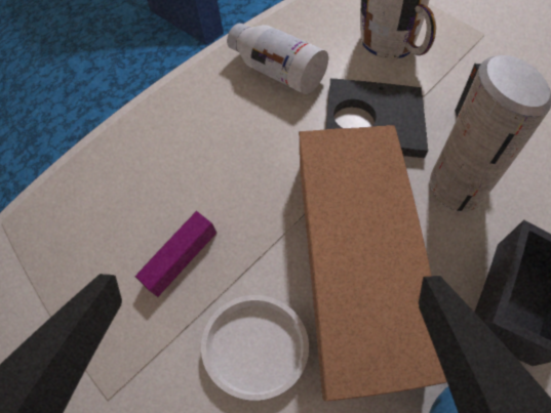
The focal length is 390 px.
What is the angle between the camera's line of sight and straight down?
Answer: ~28°
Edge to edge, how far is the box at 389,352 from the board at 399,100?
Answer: ~0.6 centimeters
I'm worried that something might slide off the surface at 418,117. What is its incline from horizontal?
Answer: ~0°
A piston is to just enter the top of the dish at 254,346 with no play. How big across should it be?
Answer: ~6.7 centimeters
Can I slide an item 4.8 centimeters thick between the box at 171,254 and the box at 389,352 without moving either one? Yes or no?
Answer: yes
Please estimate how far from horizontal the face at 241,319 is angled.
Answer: ~0°
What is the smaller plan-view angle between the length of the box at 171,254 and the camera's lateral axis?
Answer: ~51°
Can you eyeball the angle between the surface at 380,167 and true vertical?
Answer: ~90°
